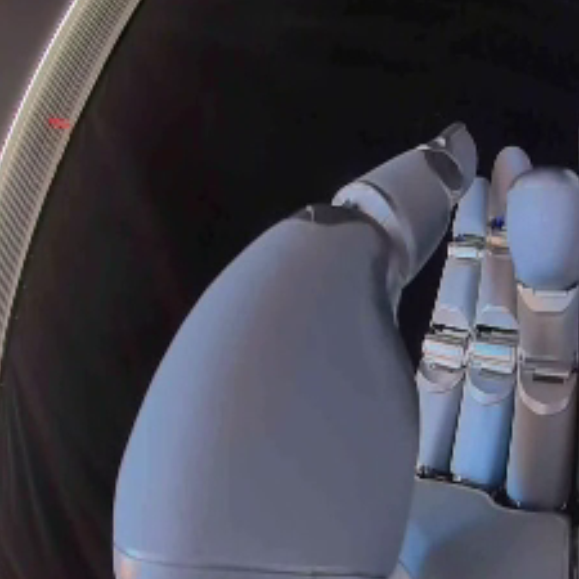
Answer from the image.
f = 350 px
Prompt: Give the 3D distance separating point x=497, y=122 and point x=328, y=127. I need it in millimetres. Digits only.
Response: 318

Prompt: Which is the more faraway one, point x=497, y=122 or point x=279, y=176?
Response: point x=279, y=176

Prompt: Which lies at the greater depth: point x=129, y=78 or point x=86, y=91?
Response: point x=86, y=91

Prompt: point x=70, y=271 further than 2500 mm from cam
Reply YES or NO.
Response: NO

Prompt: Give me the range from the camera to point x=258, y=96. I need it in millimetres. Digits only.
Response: 767

